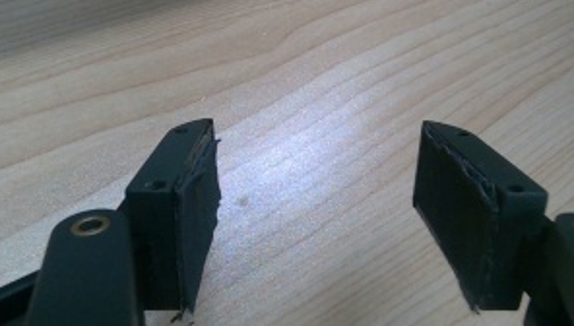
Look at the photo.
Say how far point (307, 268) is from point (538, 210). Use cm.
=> 7.0 cm.
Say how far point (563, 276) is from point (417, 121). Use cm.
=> 10.4 cm.
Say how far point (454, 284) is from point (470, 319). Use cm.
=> 1.1 cm.
